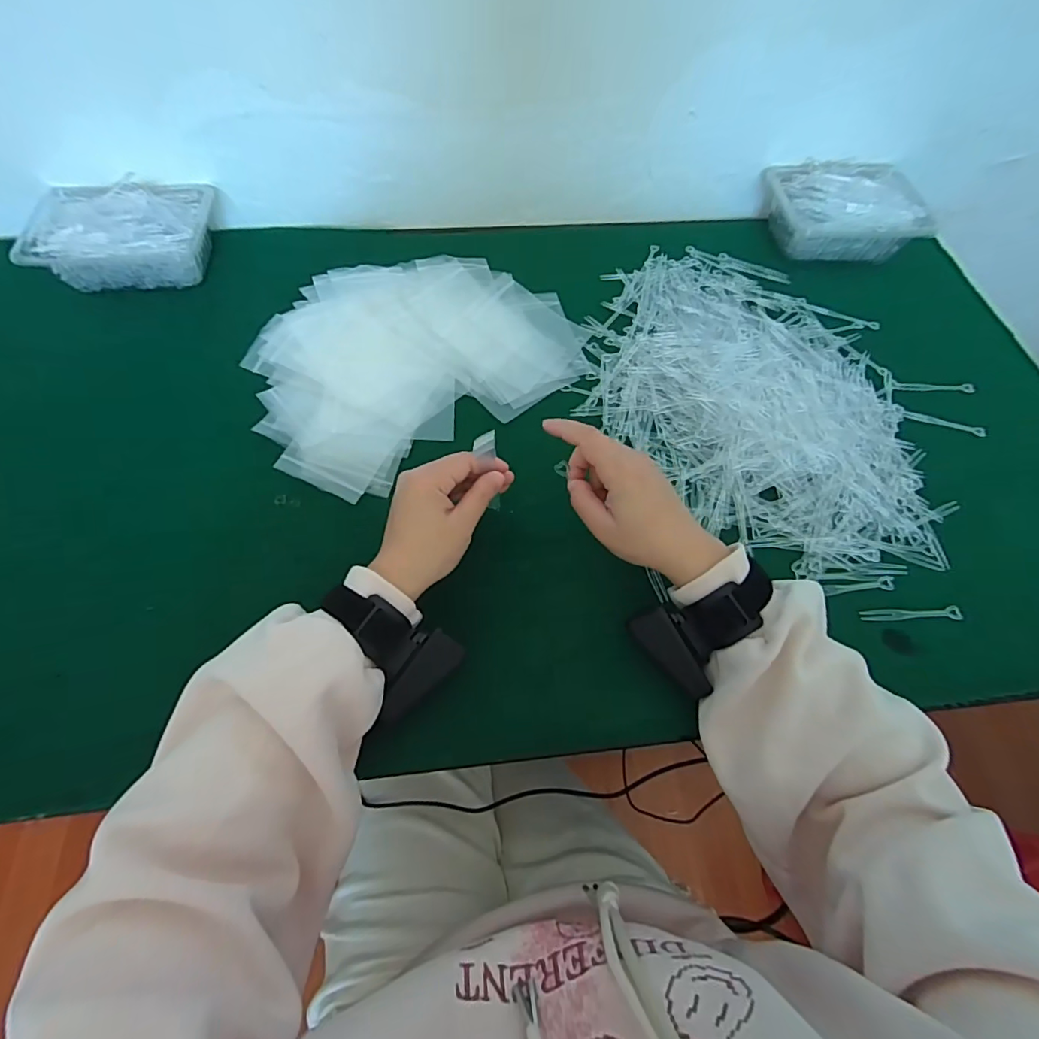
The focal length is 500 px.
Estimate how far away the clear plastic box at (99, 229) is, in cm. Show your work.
Edges: (11, 248), (210, 248)
Real size ~ 21.8 cm
Size in the image = 210 - 11 = 199 px
Depth = focal length * real size / size in the image = 500 * 21.8 / 199 = 54.8 cm
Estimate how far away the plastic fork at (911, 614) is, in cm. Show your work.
Edges: (858, 615), (962, 613)
Real size ~ 8.7 cm
Size in the image = sqrt((962 - 858)**2 + (615 - 613)**2) = 104 px
Depth = focal length * real size / size in the image = 500 * 8.7 / 104 = 41.8 cm
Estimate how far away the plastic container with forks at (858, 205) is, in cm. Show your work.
Edges: (764, 213), (931, 213)
Real size ~ 20.5 cm
Size in the image = 931 - 764 = 167 px
Depth = focal length * real size / size in the image = 500 * 20.5 / 167 = 61.4 cm
